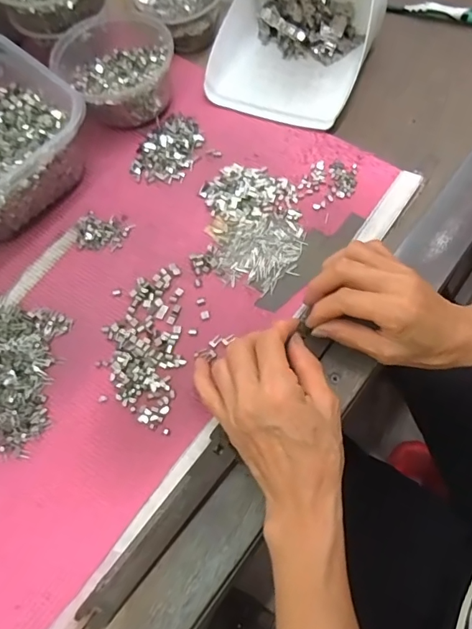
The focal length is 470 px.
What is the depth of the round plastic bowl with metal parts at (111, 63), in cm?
47.8
